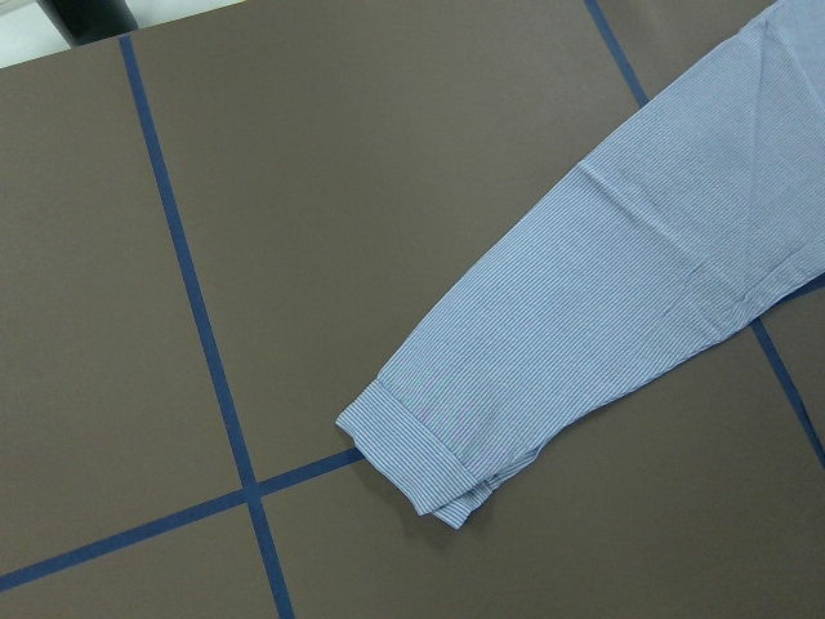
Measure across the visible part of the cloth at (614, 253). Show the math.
True size ≈ 17.1 cm
Opposite edges: (557, 184), (697, 353)
Apparent size = √((697 - 557)² + (353 - 184)²) = 219 px
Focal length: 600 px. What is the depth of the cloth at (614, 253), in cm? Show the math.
Depth = focal length · true size / apparent size = 600 · 17.1 / 219 = 46.8 cm
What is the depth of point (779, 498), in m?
0.43
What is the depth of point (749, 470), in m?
0.44
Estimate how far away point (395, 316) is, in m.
0.46
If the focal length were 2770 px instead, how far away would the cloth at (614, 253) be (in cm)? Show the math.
Depth = focal length · true size / apparent size = 2770 · 17.1 / 219 = 216.3 cm
